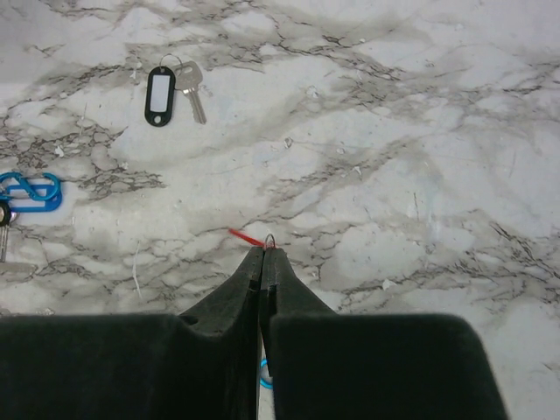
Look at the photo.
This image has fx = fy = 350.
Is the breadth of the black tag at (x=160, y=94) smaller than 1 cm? no
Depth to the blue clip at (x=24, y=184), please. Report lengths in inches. That's 10.4 in.
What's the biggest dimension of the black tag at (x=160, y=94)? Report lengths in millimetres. Somewhere around 49 mm.
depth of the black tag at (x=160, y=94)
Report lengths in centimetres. About 27.4 cm.
